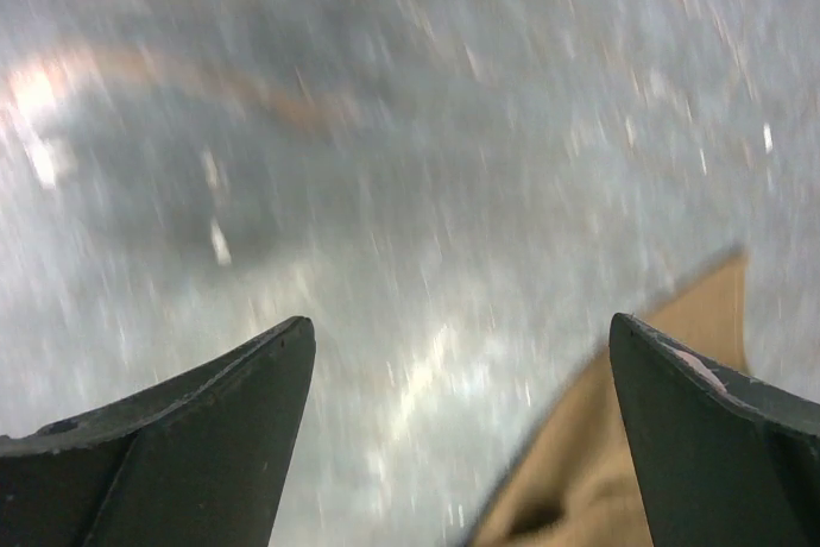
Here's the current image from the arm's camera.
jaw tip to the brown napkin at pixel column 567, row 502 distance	18 centimeters
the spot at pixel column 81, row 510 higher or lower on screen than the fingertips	lower
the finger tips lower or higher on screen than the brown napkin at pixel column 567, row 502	higher
